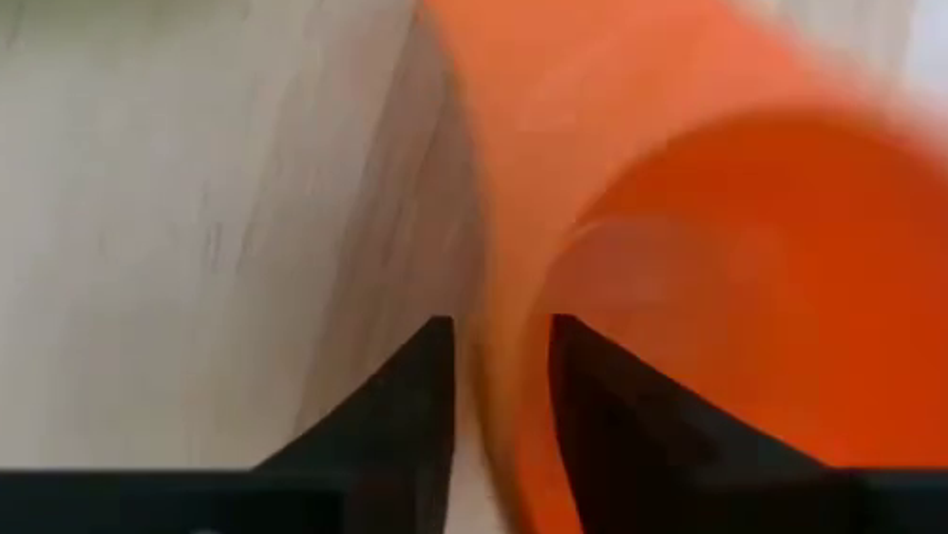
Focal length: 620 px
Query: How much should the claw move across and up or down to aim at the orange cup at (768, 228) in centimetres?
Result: right by 5.5, up by 1.3
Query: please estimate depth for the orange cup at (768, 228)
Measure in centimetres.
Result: 12.5
